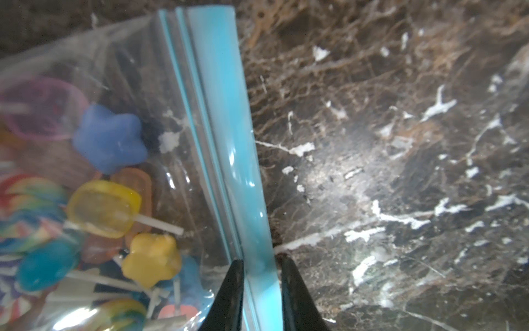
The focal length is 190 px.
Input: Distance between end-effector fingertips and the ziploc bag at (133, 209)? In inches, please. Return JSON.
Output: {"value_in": 2.6}
